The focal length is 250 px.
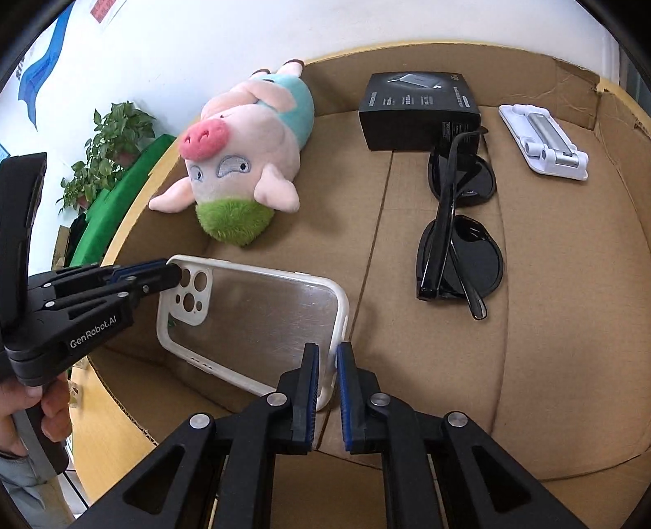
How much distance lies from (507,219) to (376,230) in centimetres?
9.5

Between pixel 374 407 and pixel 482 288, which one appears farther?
pixel 482 288

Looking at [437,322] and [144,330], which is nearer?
[437,322]

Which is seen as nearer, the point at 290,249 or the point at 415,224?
the point at 415,224

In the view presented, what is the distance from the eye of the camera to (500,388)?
0.096m

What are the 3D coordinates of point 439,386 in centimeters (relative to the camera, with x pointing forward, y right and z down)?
(11.0, 5.9, 6.2)

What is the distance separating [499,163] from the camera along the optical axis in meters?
0.158

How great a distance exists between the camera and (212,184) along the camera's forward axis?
0.163 meters

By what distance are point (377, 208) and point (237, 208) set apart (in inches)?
3.97

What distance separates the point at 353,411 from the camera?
2.80 inches

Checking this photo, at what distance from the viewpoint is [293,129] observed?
0.193 meters

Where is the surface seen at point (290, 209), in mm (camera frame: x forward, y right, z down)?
(155, -22, -35)

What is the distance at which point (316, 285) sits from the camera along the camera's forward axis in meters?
0.139

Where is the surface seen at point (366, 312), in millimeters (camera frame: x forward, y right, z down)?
(146, 24, 28)

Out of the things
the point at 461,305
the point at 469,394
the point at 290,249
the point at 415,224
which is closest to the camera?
the point at 469,394

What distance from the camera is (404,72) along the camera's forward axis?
0.199 meters

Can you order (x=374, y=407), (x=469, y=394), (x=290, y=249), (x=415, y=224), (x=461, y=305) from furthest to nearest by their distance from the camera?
(x=290, y=249) > (x=415, y=224) > (x=461, y=305) > (x=469, y=394) > (x=374, y=407)

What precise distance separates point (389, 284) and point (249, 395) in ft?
0.382

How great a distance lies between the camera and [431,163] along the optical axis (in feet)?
0.571

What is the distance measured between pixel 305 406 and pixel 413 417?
0.115ft

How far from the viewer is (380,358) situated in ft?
0.426

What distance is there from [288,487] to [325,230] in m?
0.163

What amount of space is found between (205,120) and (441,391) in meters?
0.227
